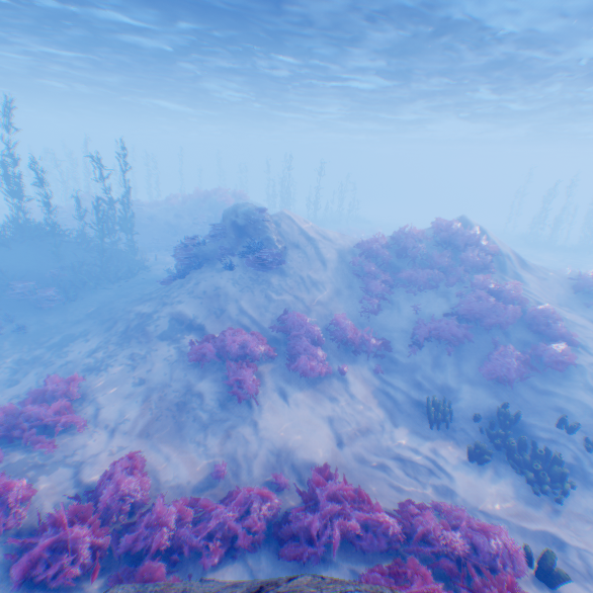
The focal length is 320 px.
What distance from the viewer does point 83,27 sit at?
1670 cm

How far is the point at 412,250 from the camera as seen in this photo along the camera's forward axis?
15802mm

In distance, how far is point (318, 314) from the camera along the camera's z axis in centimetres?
1284

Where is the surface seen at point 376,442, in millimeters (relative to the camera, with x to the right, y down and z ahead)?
(2389, 4305, 9576)

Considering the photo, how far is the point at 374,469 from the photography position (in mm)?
8537

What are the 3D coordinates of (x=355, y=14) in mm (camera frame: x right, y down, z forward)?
(2486, -11772, 13169)

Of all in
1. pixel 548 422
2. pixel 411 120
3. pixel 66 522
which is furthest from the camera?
pixel 411 120

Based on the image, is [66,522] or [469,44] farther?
[469,44]

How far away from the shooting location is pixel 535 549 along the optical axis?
670 cm

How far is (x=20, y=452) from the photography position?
775 centimetres

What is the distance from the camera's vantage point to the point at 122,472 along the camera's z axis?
6.77 metres

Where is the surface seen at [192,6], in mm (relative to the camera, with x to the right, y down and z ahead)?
(-4359, -12253, 13561)

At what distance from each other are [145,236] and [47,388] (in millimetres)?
19636

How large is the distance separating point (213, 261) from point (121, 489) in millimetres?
9997

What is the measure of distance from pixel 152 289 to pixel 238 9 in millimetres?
13075

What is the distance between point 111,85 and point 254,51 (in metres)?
18.7

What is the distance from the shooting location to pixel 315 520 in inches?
240

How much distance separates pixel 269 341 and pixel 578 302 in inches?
551

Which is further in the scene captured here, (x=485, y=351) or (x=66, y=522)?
(x=485, y=351)

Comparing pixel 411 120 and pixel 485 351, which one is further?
pixel 411 120

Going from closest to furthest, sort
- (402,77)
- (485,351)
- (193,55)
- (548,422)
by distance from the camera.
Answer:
(548,422), (485,351), (193,55), (402,77)

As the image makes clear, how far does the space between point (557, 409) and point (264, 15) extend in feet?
61.9

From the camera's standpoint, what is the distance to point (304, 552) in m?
5.78
